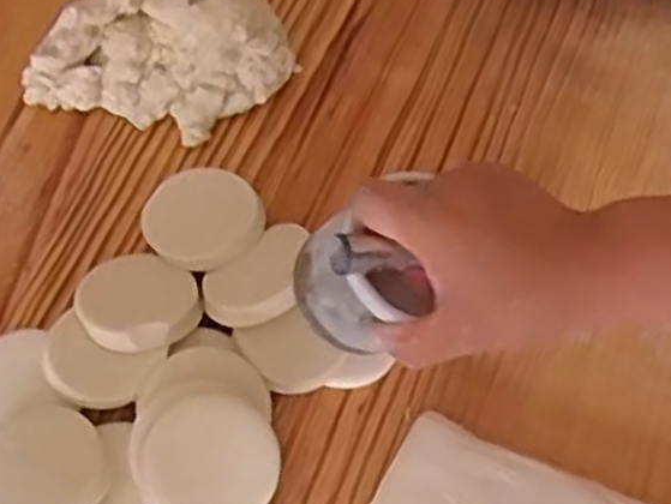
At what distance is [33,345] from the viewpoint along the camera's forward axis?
0.544 m

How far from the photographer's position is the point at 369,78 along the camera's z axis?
65.0 cm

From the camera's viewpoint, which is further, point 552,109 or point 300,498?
point 552,109

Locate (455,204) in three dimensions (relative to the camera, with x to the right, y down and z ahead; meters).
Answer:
(0.052, -0.021, 0.402)

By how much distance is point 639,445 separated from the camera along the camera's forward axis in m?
0.566

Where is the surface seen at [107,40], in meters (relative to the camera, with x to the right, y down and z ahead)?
(-0.150, -0.140, 0.611)

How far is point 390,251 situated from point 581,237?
84 mm

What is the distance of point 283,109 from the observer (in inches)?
25.03

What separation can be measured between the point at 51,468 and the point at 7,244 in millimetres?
160

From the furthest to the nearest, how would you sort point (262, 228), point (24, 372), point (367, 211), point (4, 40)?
point (4, 40) → point (262, 228) → point (24, 372) → point (367, 211)

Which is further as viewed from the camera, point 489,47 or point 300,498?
point 489,47

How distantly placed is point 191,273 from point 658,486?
312 mm

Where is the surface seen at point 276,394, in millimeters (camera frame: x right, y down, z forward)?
(-35, 86, 555)

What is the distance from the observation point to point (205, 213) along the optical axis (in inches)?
23.02

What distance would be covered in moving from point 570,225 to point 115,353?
0.904ft

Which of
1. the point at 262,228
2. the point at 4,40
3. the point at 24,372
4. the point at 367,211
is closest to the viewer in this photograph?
the point at 367,211

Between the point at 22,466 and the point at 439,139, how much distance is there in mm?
336

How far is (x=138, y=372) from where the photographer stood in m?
0.542

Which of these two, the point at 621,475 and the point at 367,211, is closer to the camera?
the point at 367,211

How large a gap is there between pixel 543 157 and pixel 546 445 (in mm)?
198

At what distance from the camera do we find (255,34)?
59.8 cm

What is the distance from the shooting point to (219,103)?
61.4cm

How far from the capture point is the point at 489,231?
0.395 m
